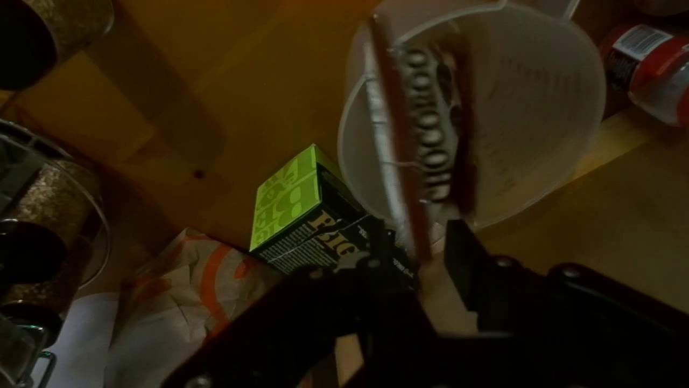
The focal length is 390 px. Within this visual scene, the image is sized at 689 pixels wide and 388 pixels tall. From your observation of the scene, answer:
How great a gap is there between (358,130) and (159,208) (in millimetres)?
244

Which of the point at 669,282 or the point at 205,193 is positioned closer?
the point at 669,282

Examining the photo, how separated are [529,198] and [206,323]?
24.5cm

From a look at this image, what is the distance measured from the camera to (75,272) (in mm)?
326

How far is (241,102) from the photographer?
1.018 ft

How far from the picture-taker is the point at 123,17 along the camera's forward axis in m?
0.27

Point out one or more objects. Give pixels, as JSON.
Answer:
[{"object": "packet", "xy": [400, 129]}]

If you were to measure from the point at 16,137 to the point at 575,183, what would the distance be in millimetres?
451

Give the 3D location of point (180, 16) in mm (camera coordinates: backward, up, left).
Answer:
(-270, 123, 113)

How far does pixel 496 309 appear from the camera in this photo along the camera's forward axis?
4.49 inches

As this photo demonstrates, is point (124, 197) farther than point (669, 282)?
Yes

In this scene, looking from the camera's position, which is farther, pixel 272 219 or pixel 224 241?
pixel 224 241

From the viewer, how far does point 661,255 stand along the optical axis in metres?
0.27

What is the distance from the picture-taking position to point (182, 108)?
12.14 inches

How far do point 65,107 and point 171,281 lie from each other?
0.16 meters

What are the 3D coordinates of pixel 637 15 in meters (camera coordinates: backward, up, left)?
(-0.300, 0.137, -0.221)

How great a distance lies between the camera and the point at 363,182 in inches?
8.70

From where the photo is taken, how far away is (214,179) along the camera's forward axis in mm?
349
